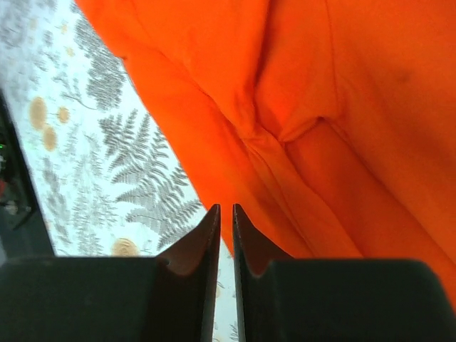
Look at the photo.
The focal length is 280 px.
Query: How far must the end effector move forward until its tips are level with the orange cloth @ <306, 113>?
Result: 4.6 centimeters
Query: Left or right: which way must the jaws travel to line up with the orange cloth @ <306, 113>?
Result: Right
